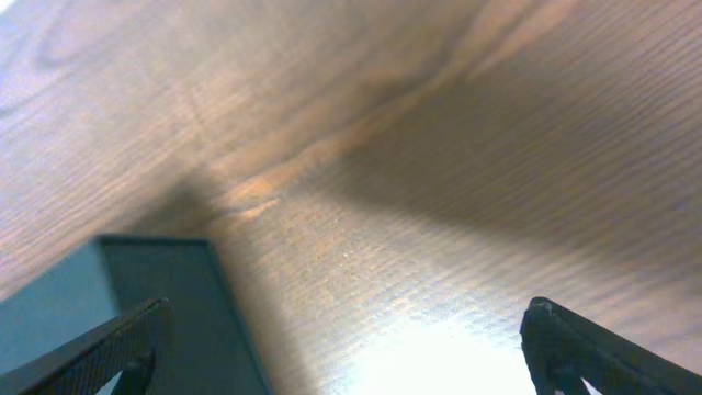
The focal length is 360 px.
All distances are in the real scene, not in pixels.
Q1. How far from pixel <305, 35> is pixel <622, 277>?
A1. 24.4 cm.

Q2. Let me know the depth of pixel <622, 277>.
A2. 17.7 cm.

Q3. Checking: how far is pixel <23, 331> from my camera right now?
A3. 17.3 cm.

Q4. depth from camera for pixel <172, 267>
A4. 20.2 cm.

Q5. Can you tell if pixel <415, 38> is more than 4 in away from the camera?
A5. Yes.

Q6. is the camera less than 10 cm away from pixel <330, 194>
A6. No.

